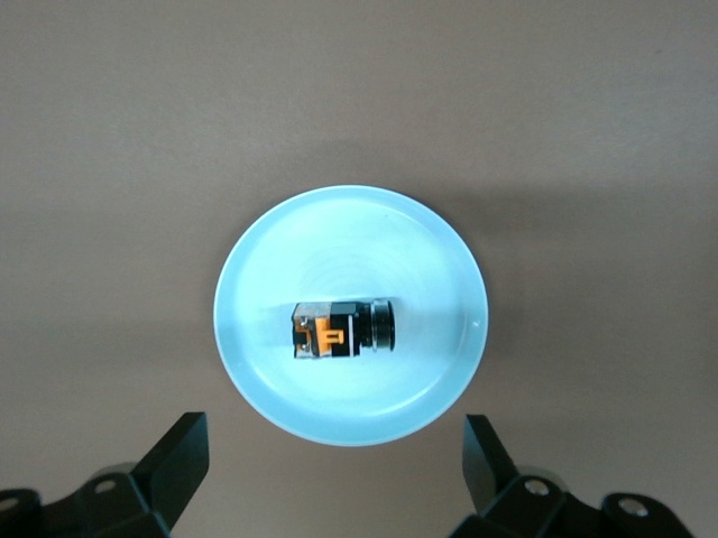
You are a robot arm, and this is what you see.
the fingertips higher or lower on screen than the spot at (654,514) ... higher
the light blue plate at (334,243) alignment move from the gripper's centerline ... 0.9 centimeters left, 7.1 centimeters up
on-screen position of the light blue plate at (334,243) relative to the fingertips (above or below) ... above
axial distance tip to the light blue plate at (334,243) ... 13.9 centimeters
